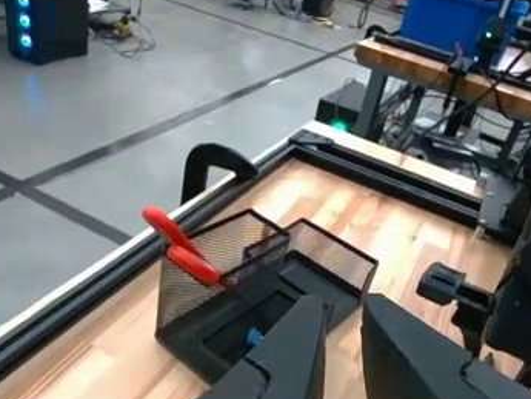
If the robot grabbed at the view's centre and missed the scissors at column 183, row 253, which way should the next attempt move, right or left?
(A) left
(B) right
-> A
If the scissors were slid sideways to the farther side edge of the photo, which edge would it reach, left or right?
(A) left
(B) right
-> B
